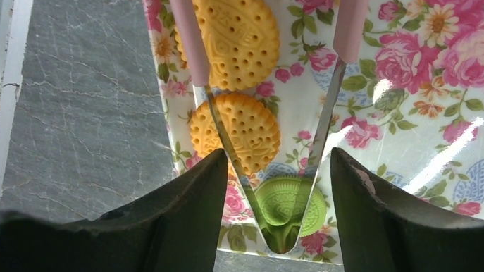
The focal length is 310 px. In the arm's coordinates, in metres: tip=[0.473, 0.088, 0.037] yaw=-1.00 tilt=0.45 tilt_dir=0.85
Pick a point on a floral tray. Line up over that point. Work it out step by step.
Floral tray: at (454, 116)
Where the gripper would land: (280, 145)
Error right in the image ~ 0.085 m
Error up in the image ~ 0.018 m
Image right, in the arm's axes = (cos(yaw), sin(yaw)) = (cos(-1.00), sin(-1.00)) = (0.540, -0.841)
Image up, in the arm's axes = (-sin(yaw), cos(yaw)) = (0.841, 0.540)
Move = error right * image right + error up * image up = 0.085 * (0.540, -0.841) + 0.018 * (0.841, 0.540) = (0.061, -0.062) m
New position = tip + move = (0.473, 0.088) + (0.061, -0.062) = (0.534, 0.026) m
Distance to move = sqrt(0.061**2 + (-0.062)**2) = 0.087 m
Lined up before the move (within 0.02 m)? 0.087 >= 0.02, so no
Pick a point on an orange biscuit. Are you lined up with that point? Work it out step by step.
Orange biscuit: at (236, 17)
Where the gripper would land: (280, 145)
Error right in the image ~ -0.017 m
Error up in the image ~ 0.064 m
Image right, in the arm's axes = (cos(yaw), sin(yaw)) = (cos(-1.00), sin(-1.00)) = (0.540, -0.841)
Image up, in the arm's axes = (-sin(yaw), cos(yaw)) = (0.841, 0.540)
Move = error right * image right + error up * image up = -0.017 * (0.540, -0.841) + 0.064 * (0.841, 0.540) = (0.045, 0.049) m
New position = tip + move = (0.473, 0.088) + (0.045, 0.049) = (0.518, 0.137) m
Distance to move = sqrt(0.045**2 + 0.049**2) = 0.067 m
Lined up (within 0.02 m)? 0.067 >= 0.02, so no
